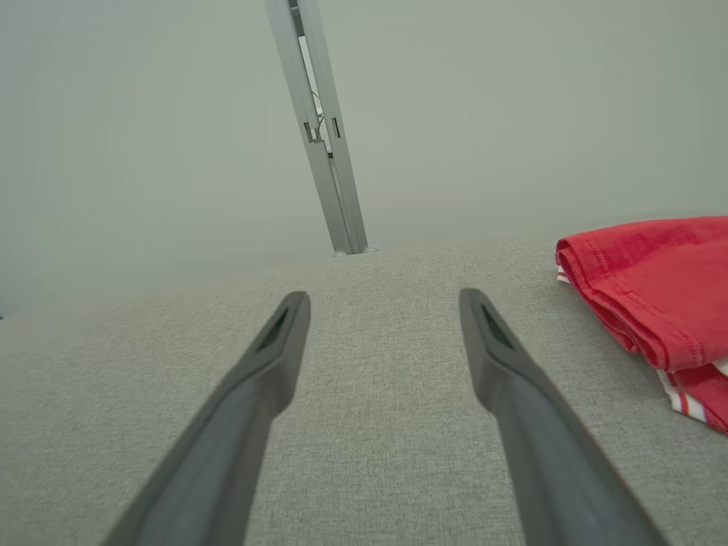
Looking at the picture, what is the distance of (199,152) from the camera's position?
72.6 cm

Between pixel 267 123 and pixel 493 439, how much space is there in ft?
2.134

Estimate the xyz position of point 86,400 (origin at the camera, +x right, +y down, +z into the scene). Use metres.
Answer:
(-0.238, 0.110, 0.318)

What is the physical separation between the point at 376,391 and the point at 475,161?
1.786 feet

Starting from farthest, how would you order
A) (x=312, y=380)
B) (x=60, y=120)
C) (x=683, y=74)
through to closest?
(x=60, y=120)
(x=683, y=74)
(x=312, y=380)

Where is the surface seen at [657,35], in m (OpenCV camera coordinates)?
(0.457, -0.371, 0.555)

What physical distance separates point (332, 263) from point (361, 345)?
0.183 m

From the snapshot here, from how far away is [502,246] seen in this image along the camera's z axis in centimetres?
41.5

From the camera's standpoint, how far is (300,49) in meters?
0.623

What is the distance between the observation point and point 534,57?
590mm

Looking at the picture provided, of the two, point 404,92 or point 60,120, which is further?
point 60,120

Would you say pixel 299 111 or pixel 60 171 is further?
pixel 60 171

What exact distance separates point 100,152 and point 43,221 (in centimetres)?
25.2

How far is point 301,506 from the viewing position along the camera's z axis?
0.674 ft

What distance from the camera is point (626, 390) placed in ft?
0.735

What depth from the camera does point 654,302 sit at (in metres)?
0.224

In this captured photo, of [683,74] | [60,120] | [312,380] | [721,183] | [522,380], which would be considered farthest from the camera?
[60,120]

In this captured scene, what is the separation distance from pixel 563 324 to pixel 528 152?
0.481m

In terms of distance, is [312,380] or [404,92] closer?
[312,380]

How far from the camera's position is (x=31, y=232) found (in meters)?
0.859

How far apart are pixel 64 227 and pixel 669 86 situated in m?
1.226

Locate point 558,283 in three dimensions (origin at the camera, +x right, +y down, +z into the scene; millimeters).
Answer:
(171, 9, 327)

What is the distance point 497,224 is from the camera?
28.85 inches
